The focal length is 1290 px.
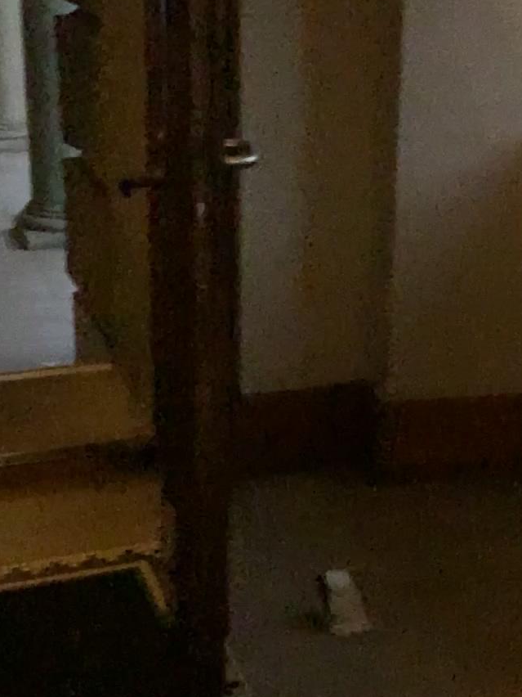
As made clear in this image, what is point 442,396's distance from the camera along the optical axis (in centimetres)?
321

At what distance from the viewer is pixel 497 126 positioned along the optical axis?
3.00 meters

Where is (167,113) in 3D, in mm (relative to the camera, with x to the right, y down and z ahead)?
(-130, -327, 1813)

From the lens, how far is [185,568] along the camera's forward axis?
6.82 ft

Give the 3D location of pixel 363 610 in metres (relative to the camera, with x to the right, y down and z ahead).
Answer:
(0.21, 0.54, 2.67)

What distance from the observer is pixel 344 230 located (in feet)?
10.4

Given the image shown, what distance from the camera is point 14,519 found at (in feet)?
9.95

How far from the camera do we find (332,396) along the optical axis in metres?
3.31

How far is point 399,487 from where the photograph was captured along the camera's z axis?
3194mm

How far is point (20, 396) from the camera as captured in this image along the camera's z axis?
3622mm

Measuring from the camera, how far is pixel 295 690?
241cm
